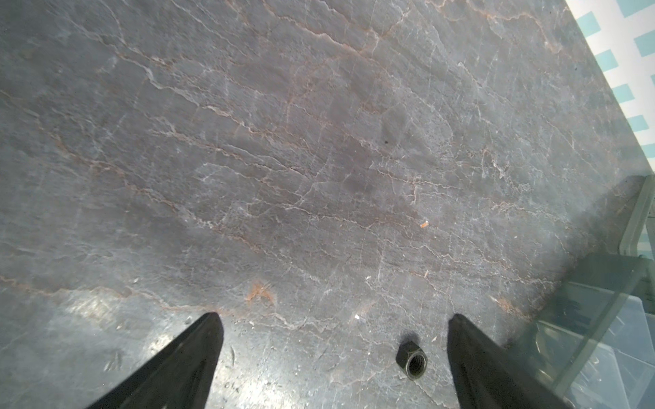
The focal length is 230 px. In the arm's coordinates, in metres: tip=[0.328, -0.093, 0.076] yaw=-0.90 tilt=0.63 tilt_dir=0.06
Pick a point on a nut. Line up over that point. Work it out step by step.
Nut: pixel (410, 357)
Spot straight below the gripper: (294, 281)
Offset right in the image ~ 0.087 m
Offset up in the image ~ -0.060 m
Image right, in the arm's axes = (cos(yaw), sin(yaw)) = (cos(-0.90), sin(-0.90)) = (0.622, -0.783)
Image up, in the arm's axes = (-sin(yaw), cos(yaw)) = (0.783, 0.622)
Move = offset right * image right + offset up * image up = 0.087 * (0.622, -0.783) + (-0.060) * (0.783, 0.622) = (0.007, -0.105) m
Goal = tip + move = (0.328, -0.093) + (0.007, -0.105) = (0.335, -0.198) m
Distance to move = sqrt(0.007**2 + (-0.105)**2) = 0.105 m
Lined up before moving (within 0.02 m)? 0.105 >= 0.02, so no
